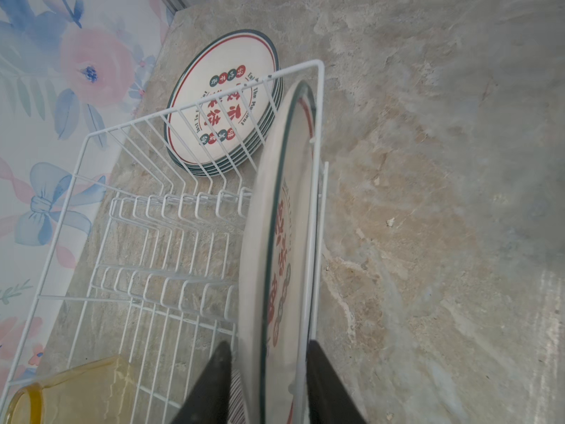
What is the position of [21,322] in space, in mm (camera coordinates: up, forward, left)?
(-189, 400, 480)

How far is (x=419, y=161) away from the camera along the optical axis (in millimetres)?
243

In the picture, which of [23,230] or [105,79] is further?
[105,79]

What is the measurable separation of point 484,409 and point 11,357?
0.68 meters

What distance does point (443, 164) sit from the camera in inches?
9.19

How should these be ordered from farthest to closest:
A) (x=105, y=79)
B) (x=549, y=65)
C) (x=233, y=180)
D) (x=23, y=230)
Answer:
(x=105, y=79) > (x=23, y=230) > (x=233, y=180) > (x=549, y=65)

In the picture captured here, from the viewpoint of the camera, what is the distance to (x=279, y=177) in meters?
0.08

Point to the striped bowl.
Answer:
[235,396]

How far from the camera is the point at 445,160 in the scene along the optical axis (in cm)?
23.4

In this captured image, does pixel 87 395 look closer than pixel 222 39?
Yes

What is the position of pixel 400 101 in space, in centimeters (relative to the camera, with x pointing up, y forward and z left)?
(11.1, 26.8, -12.7)

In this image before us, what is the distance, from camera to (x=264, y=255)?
3.03 inches

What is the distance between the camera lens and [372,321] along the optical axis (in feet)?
0.72

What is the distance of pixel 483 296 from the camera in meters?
0.20

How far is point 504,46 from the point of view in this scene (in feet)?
0.79

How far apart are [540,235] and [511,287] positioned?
0.04 meters

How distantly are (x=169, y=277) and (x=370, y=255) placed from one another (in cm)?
26.4

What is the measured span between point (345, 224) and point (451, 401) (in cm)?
15.3
